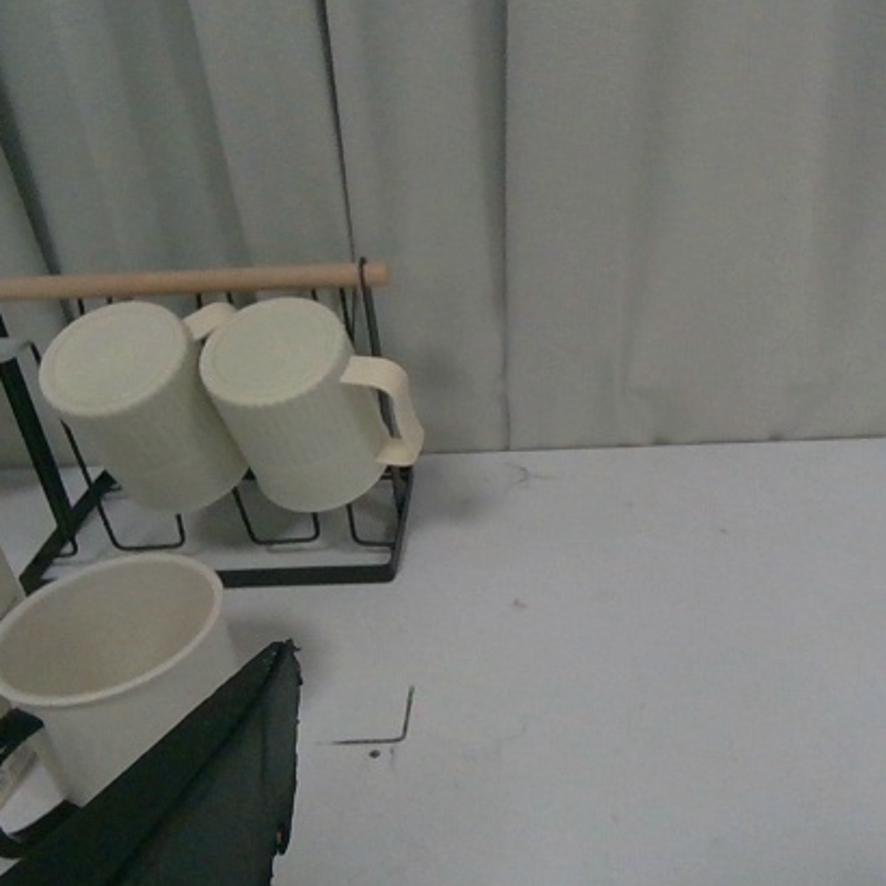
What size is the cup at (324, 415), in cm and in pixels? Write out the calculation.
Physical size ≈ 11.8 cm
Opposite edges: (263, 303), (366, 491)
Size in the image = √((366 − 263)² + (491 − 303)²) = 214 px
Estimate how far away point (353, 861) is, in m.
0.37
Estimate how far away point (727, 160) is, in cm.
52.3
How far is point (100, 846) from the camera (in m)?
0.07
